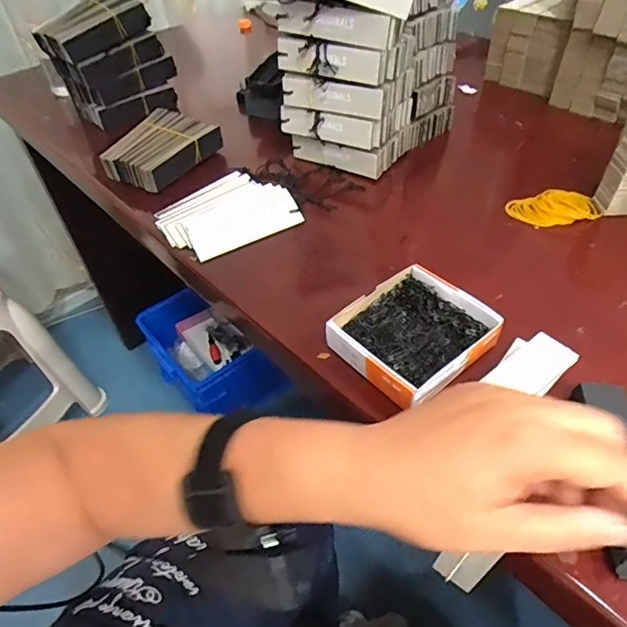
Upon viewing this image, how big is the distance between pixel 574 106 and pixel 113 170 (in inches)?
25.60

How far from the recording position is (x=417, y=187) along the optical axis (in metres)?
0.696

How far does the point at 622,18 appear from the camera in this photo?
0.614 metres

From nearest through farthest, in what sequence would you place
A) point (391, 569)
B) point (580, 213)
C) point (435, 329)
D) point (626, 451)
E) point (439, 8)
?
1. point (626, 451)
2. point (435, 329)
3. point (580, 213)
4. point (439, 8)
5. point (391, 569)

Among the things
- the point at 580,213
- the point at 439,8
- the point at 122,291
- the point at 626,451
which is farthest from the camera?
the point at 122,291

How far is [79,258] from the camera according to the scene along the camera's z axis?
1.294 m

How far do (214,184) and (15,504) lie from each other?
1.381 feet

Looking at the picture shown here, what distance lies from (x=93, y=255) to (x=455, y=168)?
88.9 cm

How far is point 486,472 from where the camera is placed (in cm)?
19.9

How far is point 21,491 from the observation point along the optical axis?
26.7 centimetres

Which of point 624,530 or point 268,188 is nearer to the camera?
point 624,530

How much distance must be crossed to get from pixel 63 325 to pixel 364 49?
50.52 inches

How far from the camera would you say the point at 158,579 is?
487 millimetres

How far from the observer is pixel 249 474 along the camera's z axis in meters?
0.248

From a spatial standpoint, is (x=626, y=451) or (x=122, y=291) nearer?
(x=626, y=451)

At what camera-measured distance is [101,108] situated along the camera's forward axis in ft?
2.323

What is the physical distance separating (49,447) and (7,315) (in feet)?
2.606

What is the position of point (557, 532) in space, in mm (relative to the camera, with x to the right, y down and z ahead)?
(103, 93, 206)

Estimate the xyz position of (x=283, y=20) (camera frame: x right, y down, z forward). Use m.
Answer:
(-0.032, -0.315, 0.522)

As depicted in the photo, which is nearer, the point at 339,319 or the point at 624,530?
the point at 624,530

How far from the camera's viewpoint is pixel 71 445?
28.9 cm

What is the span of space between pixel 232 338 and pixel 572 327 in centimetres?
88.6

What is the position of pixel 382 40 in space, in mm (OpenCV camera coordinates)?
(70, -280, 498)
